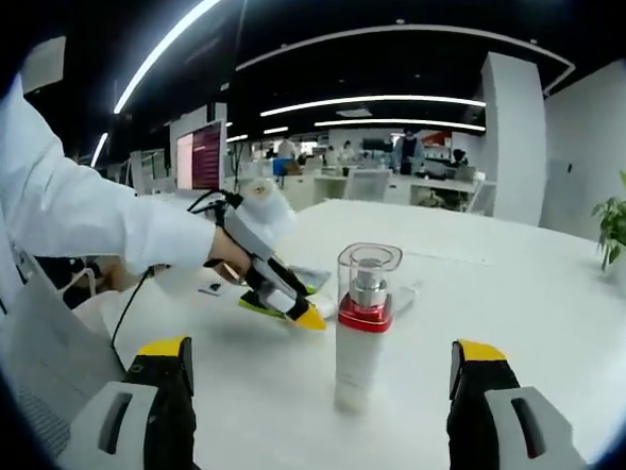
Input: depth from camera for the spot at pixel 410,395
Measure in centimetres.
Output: 18.1 cm
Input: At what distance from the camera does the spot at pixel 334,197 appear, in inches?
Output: 113.0 in
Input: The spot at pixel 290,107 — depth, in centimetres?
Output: 463.8 cm
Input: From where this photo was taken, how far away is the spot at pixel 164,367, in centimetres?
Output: 6.2 cm
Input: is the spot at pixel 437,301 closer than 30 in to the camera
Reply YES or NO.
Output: YES
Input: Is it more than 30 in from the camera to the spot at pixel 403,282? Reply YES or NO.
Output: NO
